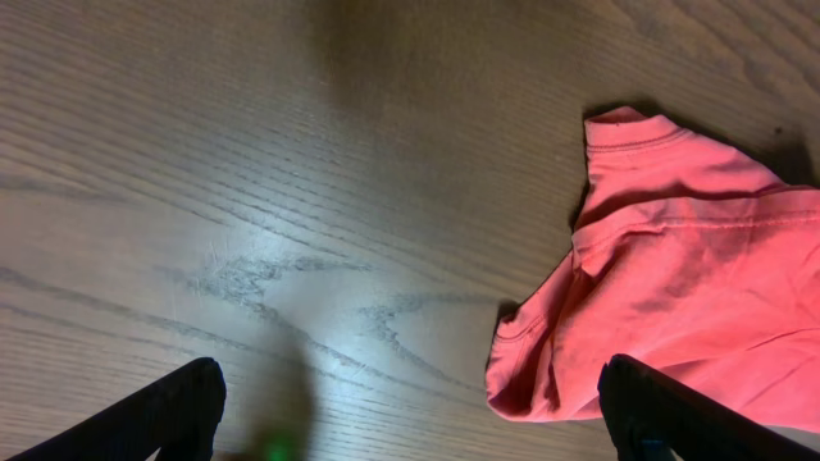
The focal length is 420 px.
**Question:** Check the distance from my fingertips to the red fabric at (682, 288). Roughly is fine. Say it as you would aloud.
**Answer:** Two hundred nineteen millimetres

